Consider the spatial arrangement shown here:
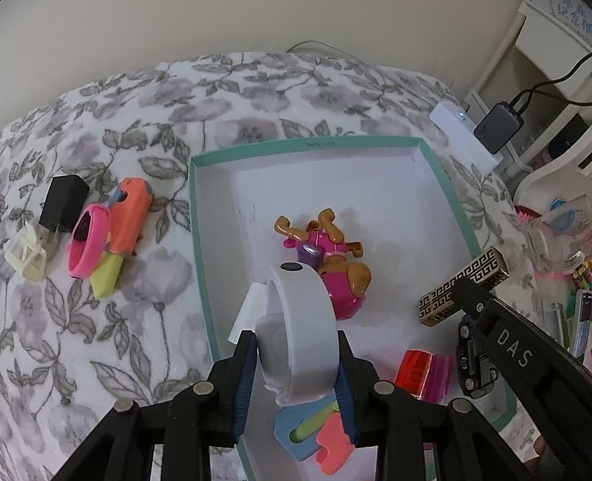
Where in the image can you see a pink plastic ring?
(89,241)

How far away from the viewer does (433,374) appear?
0.165 m

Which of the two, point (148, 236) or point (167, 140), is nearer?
point (148, 236)

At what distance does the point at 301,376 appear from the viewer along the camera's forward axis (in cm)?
8.1

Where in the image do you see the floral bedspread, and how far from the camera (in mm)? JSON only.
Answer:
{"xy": [74, 341], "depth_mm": 153}

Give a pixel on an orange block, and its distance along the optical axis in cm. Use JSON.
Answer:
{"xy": [131, 220], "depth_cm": 18.4}

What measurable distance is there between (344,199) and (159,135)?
200mm

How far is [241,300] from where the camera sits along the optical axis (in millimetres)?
185

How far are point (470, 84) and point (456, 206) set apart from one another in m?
0.411

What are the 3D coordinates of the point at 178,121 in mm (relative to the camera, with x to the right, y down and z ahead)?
(-128, -136, 256)

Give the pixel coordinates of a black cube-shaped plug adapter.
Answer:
(63, 204)

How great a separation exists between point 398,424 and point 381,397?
0.012 meters

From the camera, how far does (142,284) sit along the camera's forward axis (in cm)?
18.3

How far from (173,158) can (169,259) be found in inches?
4.16

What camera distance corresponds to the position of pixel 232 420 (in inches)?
2.43

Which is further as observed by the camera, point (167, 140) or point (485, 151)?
point (485, 151)

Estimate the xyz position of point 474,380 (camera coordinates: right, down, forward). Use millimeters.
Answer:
(142, 104, 152)

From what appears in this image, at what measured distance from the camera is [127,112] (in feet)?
0.850

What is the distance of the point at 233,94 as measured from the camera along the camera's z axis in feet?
0.920

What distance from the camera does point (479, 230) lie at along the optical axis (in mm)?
245

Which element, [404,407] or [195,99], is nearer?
[404,407]
